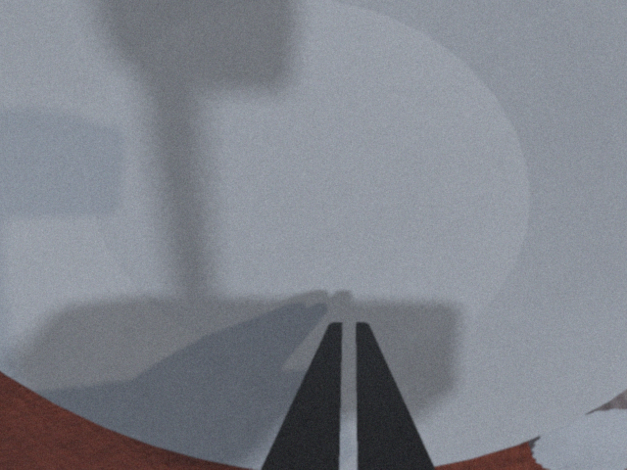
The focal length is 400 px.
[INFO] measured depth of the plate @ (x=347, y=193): 0.119 meters
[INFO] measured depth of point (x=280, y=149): 0.113 meters
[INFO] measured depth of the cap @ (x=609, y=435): 0.154 meters
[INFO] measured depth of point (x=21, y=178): 0.123 meters
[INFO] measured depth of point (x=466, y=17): 0.086 meters
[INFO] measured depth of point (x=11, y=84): 0.106 meters
